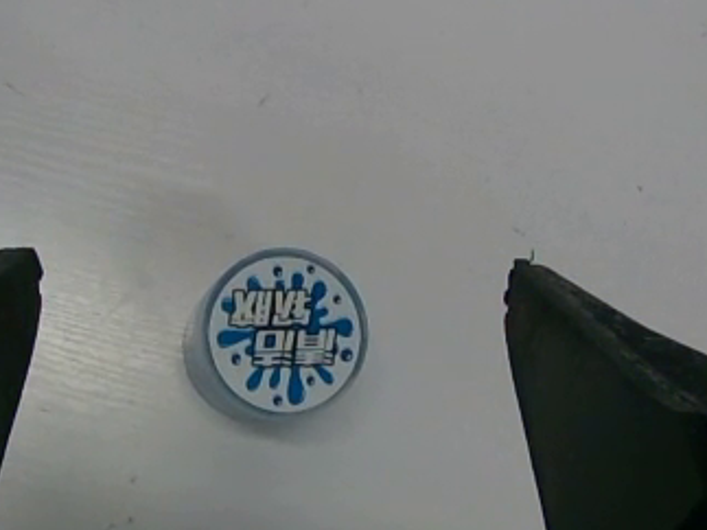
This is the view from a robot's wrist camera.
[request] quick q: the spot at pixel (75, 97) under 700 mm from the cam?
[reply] Yes
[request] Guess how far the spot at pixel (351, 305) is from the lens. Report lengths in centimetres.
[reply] 33.4 cm
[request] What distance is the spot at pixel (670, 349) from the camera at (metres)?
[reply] 0.103 m
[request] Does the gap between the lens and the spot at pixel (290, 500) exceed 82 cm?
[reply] No
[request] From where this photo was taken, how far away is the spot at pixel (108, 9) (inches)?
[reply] 15.6 in
